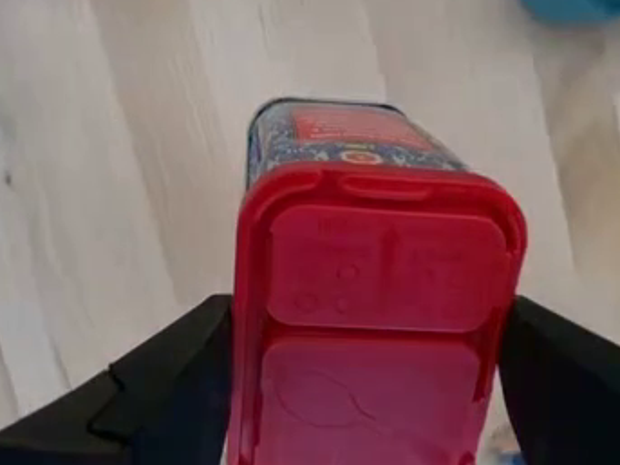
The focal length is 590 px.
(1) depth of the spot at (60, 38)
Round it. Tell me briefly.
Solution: Its depth is about 30 centimetres.
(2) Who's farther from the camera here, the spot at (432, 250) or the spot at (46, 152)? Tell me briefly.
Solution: It's the spot at (46, 152).
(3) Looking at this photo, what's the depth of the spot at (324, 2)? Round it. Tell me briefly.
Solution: Estimated at 32 centimetres.
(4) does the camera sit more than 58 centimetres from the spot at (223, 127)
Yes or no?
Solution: No
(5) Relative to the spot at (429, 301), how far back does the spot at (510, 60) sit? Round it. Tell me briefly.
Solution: 24 centimetres more distance.
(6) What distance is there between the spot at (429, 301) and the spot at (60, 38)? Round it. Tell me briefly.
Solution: approx 27 centimetres
